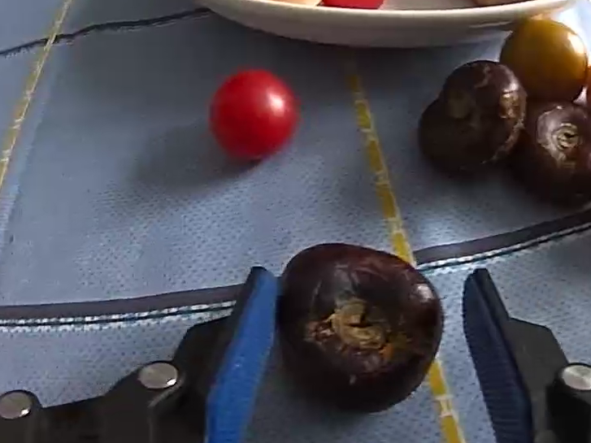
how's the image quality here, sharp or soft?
It's a bit soft and low-res, but the main objects are still easy to make out.
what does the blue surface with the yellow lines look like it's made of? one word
Fabric
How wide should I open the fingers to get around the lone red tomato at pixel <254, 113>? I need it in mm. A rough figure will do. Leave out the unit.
31
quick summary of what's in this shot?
A gripper is positioned around a dark purple mangosteen on a blue cloth, with a small red tomato, more dark round fruit and part of a plate behind it.
